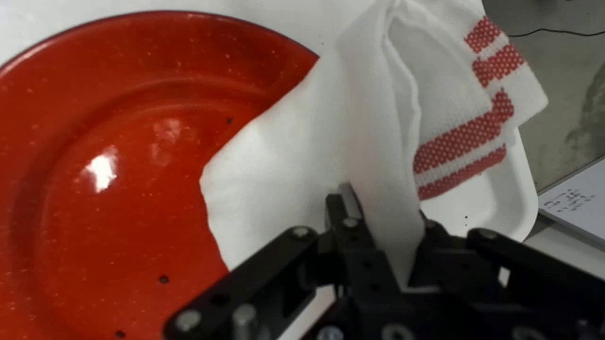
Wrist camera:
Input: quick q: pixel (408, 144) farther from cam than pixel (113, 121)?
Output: No
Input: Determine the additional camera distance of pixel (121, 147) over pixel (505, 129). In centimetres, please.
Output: Roughly 3.8 centimeters
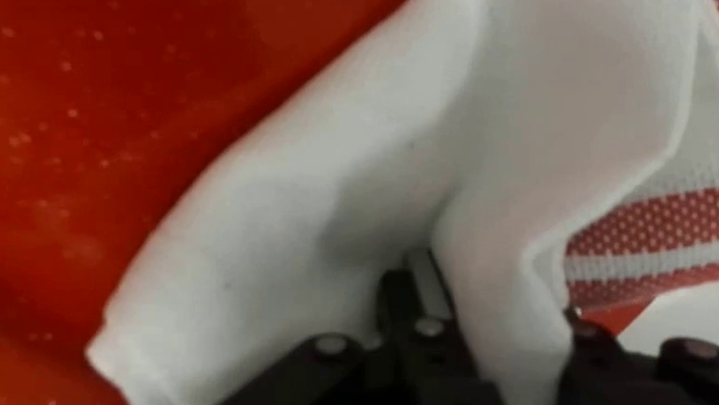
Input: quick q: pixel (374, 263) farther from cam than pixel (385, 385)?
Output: Yes
